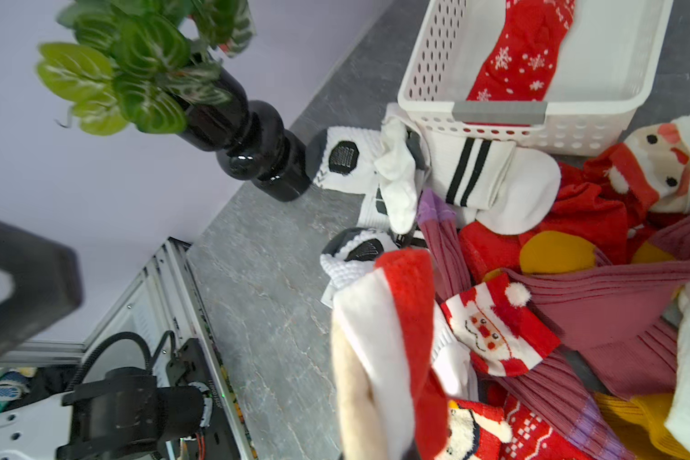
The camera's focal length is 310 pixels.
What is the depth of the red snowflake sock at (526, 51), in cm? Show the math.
True span: about 6.8 cm
Endpoints: (498, 40), (556, 64)
Apparent span = sqrt((556 - 498)^2 + (64 - 40)^2) = 63 px
Depth = focal length * true span / apparent span = 310 * 6.8 / 63 = 33.5 cm
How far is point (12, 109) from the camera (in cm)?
37.7
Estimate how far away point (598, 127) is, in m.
0.259
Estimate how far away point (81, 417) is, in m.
0.312
